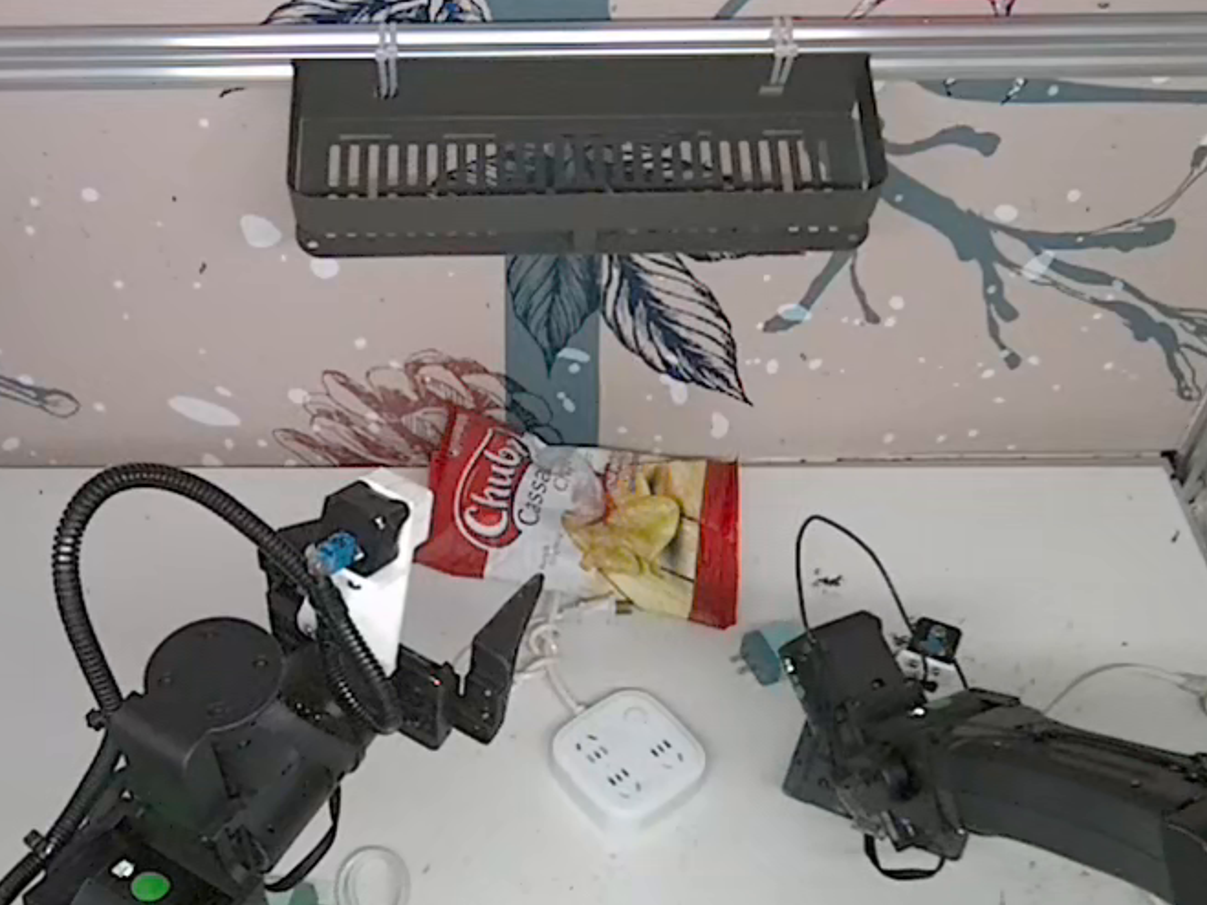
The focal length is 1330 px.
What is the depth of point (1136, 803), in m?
0.57
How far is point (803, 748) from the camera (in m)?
0.94
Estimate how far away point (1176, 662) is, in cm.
108.7
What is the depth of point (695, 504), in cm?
115.9
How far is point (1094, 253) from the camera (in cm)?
110.4
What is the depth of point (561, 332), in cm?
117.3
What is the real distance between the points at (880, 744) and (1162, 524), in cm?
61.5
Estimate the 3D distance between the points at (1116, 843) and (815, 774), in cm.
33.1
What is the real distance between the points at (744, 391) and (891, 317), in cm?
14.3
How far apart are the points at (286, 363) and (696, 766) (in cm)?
51.4
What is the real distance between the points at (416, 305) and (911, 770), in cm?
62.5
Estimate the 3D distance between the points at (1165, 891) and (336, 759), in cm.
35.5
